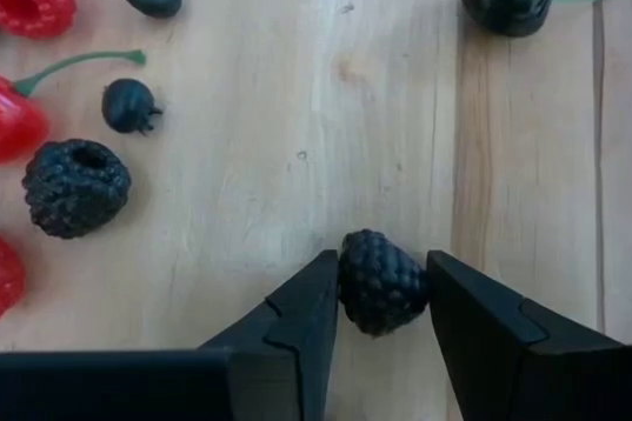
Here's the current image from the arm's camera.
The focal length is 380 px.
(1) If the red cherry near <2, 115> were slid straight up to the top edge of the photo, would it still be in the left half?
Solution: Yes
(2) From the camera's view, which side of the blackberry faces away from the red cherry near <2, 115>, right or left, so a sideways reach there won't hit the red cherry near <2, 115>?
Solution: Right
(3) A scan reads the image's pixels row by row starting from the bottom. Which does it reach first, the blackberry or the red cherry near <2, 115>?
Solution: The blackberry
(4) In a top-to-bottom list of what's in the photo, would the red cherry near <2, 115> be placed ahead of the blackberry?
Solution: Yes
